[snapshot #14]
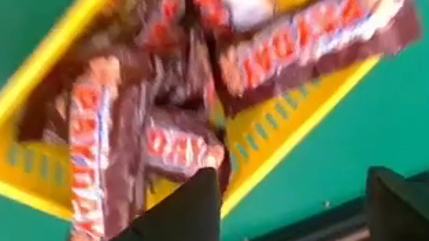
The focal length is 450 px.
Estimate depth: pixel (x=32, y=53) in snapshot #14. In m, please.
0.207m.

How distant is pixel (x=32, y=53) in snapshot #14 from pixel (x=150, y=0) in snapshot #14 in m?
0.063m.

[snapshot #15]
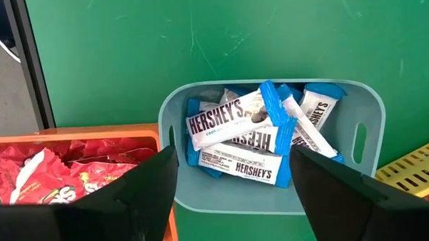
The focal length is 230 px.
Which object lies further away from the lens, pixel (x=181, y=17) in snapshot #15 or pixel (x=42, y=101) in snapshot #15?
Pixel (x=42, y=101) in snapshot #15.

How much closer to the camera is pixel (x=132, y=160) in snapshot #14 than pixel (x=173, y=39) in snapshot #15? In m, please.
0.038m.

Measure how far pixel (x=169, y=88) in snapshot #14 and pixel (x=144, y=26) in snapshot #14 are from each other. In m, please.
0.027m.

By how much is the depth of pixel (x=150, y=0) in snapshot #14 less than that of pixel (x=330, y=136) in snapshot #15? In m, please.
0.028m.

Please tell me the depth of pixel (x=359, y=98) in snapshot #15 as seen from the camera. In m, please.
0.171m.

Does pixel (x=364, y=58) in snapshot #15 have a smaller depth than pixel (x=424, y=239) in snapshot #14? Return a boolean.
False

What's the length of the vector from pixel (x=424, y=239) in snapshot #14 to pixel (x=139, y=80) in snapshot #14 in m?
0.117m.

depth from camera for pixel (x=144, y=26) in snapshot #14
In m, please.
0.184m.

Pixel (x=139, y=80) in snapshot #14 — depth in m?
0.167m.

